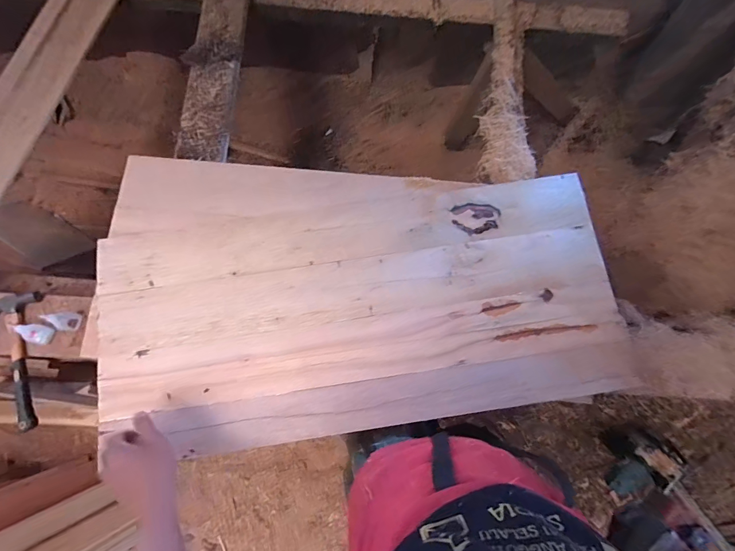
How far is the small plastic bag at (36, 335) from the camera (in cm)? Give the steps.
Opposite edges: (13, 327), (55, 333)
Physical size ≈ 8.5 cm
Apparent size = sqrt((55 - 13)^2 + (333 - 327)^2) = 42 px
Focal length ≈ 350 px
Depth = focal length * physical size / apparent size = 350 * 8.5 / 42 = 70.8 cm
